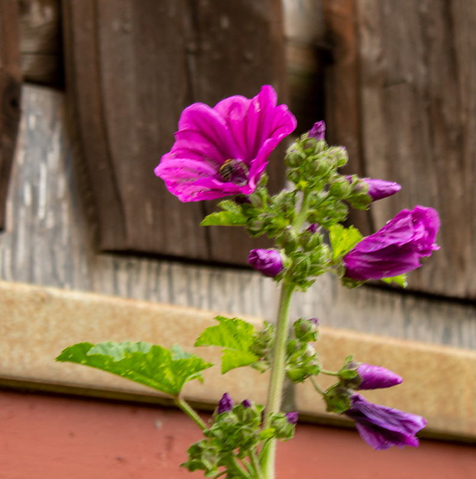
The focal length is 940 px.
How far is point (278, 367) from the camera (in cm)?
29.1
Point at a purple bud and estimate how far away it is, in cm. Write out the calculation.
Location: (379, 187)
Edge pixels: (346, 178), (399, 190)
Apparent size = √((399 - 346)² + (190 - 178)²) = 54 px
Actual size ≈ 1.8 cm
Depth = focal length · actual size / apparent size = 940 · 1.8 / 54 = 31.3 cm
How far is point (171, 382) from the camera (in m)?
0.32
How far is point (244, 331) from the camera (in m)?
0.32
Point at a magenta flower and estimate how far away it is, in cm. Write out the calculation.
Location: (224, 146)
Edge pixels: (165, 185), (285, 105)
Apparent size = √((285 - 165)² + (185 - 105)²) = 144 px
Actual size ≈ 4.8 cm
Depth = focal length · actual size / apparent size = 940 · 4.8 / 144 = 31.3 cm
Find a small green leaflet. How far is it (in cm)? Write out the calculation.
Location: (140, 363)
Edge pixels: (63, 351), (212, 365)
Apparent size = √((212 - 63)² + (365 - 351)²) = 150 px
Actual size ≈ 4.9 cm
Depth = focal length · actual size / apparent size = 940 · 4.9 / 150 = 30.7 cm
